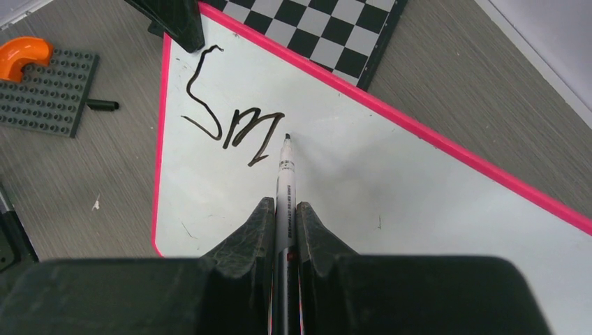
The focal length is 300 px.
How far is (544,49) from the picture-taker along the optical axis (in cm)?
41.0

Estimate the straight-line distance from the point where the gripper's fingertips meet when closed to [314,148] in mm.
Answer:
52

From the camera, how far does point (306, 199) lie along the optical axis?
0.210 m

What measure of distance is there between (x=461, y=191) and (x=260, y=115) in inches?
4.94

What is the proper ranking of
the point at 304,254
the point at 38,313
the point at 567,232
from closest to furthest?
the point at 38,313 → the point at 304,254 → the point at 567,232

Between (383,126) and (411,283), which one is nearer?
(411,283)

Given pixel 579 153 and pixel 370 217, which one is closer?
pixel 370 217

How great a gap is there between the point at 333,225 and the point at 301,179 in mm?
40

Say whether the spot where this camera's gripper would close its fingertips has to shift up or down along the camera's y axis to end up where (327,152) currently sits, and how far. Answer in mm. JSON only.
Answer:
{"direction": "up", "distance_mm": 29}

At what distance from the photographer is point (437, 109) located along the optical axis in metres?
0.406

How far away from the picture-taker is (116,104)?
1.395ft

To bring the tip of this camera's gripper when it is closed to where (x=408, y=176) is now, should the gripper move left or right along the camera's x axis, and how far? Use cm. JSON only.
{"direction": "right", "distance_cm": 6.9}

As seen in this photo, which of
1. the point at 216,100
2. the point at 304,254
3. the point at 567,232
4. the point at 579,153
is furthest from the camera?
the point at 579,153

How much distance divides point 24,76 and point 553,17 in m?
0.726

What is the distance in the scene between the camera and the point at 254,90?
7.35 inches

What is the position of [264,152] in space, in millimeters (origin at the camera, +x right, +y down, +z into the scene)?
(-19, -13, 208)

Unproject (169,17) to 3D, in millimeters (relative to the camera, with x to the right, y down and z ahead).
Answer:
(-71, -89, 173)

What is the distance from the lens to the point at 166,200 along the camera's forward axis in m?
0.293

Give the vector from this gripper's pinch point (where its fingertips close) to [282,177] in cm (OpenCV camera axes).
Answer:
(-0.2, -1.5, 0.4)

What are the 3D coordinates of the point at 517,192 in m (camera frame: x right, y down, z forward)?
(0.114, 0.011, 0.151)

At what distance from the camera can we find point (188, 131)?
0.231 metres

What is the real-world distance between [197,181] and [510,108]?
1.351ft

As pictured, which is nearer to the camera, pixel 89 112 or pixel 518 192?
pixel 518 192

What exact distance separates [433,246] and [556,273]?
0.198ft

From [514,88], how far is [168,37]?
0.438m

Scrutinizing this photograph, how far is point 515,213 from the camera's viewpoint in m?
0.156

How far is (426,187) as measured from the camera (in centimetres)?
16.9
